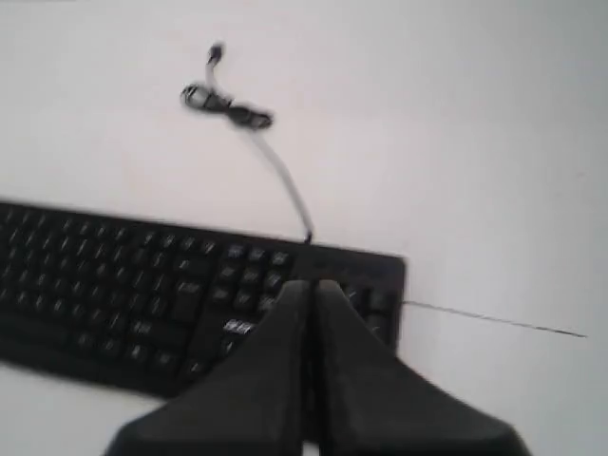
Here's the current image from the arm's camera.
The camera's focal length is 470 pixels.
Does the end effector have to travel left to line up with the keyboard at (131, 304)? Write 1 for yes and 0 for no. 1
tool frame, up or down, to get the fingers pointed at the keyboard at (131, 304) Down.
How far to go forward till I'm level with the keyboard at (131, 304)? 221 millimeters.
